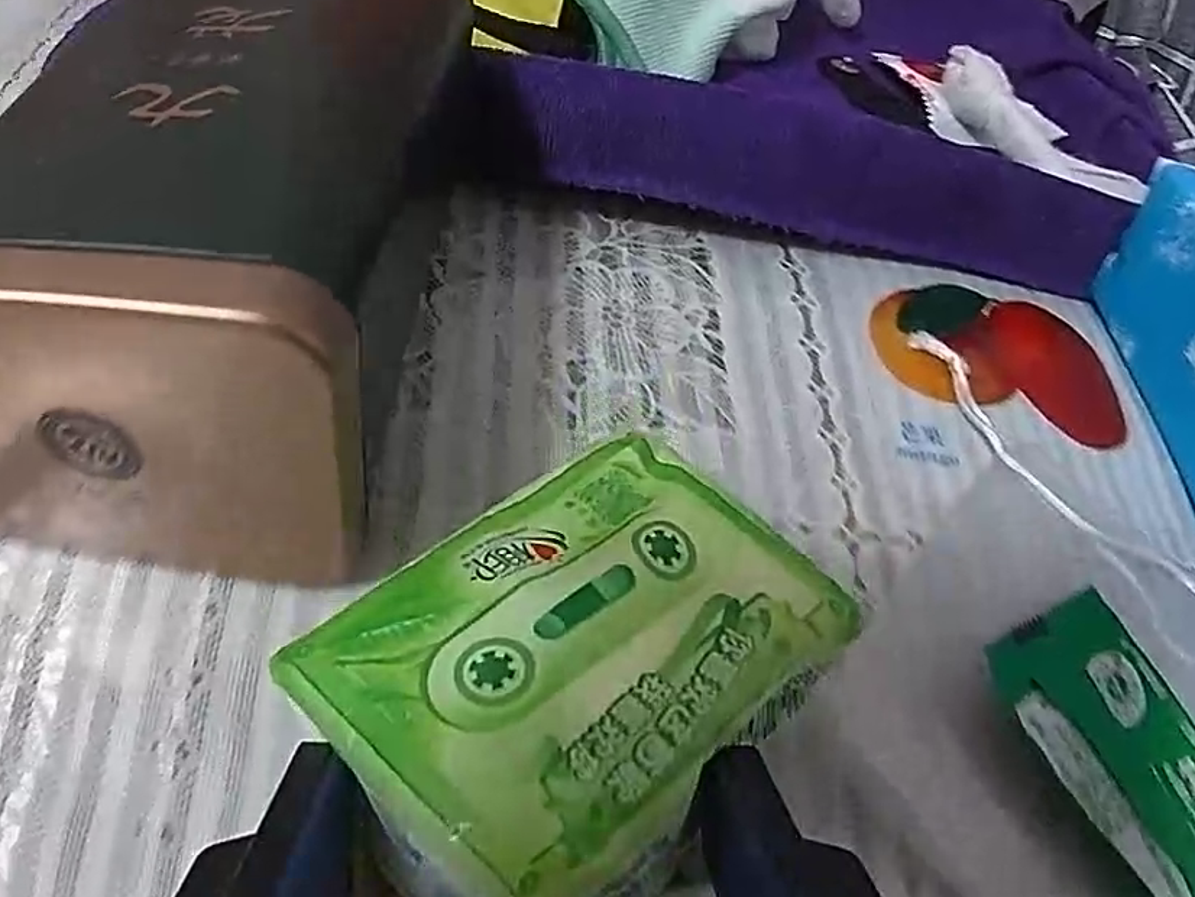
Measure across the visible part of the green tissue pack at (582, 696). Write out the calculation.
True span: about 4.9 cm
Opposite edges: (444, 543), (686, 812)
Apparent span = sqrt((686 - 444)^2 + (812 - 543)^2) = 362 px
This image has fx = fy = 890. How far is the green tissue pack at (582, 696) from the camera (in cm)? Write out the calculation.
Depth = focal length * true span / apparent span = 890 * 4.9 / 362 = 12.0 cm
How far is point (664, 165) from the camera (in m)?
0.201
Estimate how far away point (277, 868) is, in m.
0.088
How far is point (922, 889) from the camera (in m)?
0.132
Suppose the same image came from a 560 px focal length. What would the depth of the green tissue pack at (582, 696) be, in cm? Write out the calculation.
Depth = focal length * true span / apparent span = 560 * 4.9 / 362 = 7.6 cm
